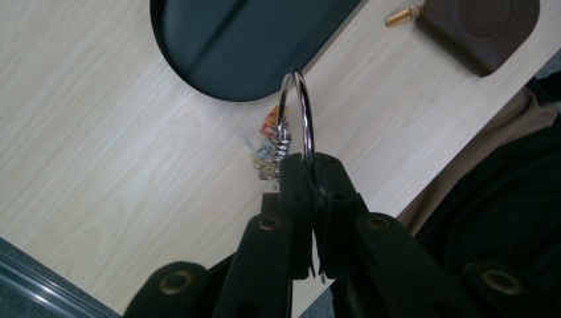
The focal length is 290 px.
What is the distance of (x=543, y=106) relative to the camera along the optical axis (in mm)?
395

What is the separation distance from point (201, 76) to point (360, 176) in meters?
0.20

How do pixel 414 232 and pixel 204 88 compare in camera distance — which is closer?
pixel 204 88

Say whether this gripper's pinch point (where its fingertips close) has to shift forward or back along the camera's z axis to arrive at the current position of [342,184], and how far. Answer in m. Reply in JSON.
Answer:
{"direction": "back", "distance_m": 0.024}

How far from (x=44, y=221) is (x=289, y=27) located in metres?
0.33

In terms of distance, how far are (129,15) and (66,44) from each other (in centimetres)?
6.7

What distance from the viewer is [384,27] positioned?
300 millimetres

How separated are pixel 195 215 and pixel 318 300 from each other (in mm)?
184

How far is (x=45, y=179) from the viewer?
0.977ft

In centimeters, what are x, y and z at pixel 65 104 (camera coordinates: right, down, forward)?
(-21.6, -5.5, 28.6)

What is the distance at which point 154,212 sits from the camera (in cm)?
31.4

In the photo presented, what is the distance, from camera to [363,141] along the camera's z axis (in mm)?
320

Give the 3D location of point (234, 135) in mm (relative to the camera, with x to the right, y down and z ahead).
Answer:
(-49, -25, 307)

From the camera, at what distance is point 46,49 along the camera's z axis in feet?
0.90

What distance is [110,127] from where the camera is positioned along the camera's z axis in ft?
0.96

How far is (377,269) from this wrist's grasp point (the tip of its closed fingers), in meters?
0.06

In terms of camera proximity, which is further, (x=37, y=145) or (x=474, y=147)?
(x=474, y=147)

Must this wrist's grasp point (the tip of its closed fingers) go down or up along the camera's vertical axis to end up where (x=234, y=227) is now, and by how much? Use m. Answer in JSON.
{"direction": "down", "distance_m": 0.070}

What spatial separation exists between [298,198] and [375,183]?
0.27 metres

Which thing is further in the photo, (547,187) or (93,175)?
(547,187)

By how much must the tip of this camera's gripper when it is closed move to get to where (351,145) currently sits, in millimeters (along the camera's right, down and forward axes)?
(69, -23, 206)

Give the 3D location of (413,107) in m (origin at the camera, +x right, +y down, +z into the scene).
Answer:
(0.148, -0.057, 0.319)

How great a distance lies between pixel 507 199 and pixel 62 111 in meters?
0.53

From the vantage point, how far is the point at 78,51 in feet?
0.91

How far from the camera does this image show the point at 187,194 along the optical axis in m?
0.31
